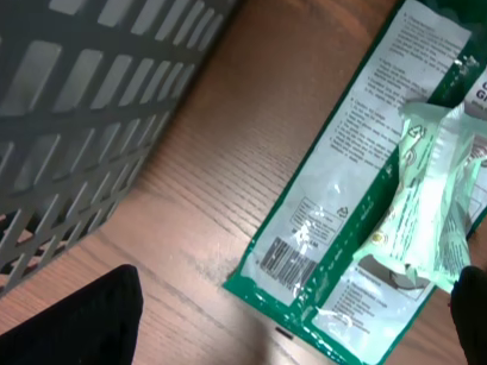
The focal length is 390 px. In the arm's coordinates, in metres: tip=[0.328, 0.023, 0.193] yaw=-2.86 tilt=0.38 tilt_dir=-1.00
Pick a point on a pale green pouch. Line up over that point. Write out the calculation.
Pale green pouch: at (416, 244)
Spot straight below the gripper: (320, 173)
Offset right in the image ≈ 0.063 m
Offset up in the image ≈ -0.038 m
Image right, in the arm's axes = (cos(yaw), sin(yaw)) = (cos(-2.86), sin(-2.86)) = (-0.961, -0.278)
Image up, in the arm's axes = (-sin(yaw), cos(yaw)) = (0.278, -0.961)
Move = offset right × image right + offset up × image up = 0.063 × (-0.961, -0.278) + (-0.038) × (0.278, -0.961) = (-0.071, 0.019) m
Target = tip + move = (0.328, 0.023) + (-0.071, 0.019) = (0.257, 0.042) m
Distance to move = √((-0.071)² + 0.019²) = 0.073 m
Lined up already (within 0.02 m)? 0.073 ≥ 0.02, so no
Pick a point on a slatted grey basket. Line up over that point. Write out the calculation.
Slatted grey basket: at (67, 24)
Spot straight below the gripper: (320, 173)
Offset right in the image ≈ -0.068 m
Offset up in the image ≈ 0.070 m
Image right, in the arm's axes = (cos(yaw), sin(yaw)) = (cos(-2.86), sin(-2.86)) = (-0.961, -0.278)
Image up, in the arm's axes = (-sin(yaw), cos(yaw)) = (0.278, -0.961)
Move = offset right × image right + offset up × image up = -0.068 × (-0.961, -0.278) + 0.070 × (0.278, -0.961) = (0.085, -0.048) m
Target = tip + move = (0.328, 0.023) + (0.085, -0.048) = (0.413, -0.025) m
Distance to move = √(0.085² + (-0.048)²) = 0.098 m
Lined up already (within 0.02 m)? 0.098 ≥ 0.02, so no
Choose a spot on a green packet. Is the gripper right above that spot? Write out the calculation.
Green packet: at (485, 45)
Spot straight below the gripper: (320, 173)
Offset right in the image ≈ 0.111 m
Offset up in the image ≈ 0.091 m
Image right, in the arm's axes = (cos(yaw), sin(yaw)) = (cos(-2.86), sin(-2.86)) = (-0.961, -0.278)
Image up, in the arm's axes = (-sin(yaw), cos(yaw)) = (0.278, -0.961)
Move = offset right × image right + offset up × image up = 0.111 × (-0.961, -0.278) + 0.091 × (0.278, -0.961) = (-0.081, -0.118) m
Target = tip + move = (0.328, 0.023) + (-0.081, -0.118) = (0.247, -0.095) m
Distance to move = √((-0.081)² + (-0.118)²) = 0.143 m
Lined up (within 0.02 m)? 0.143 ≥ 0.02, so no
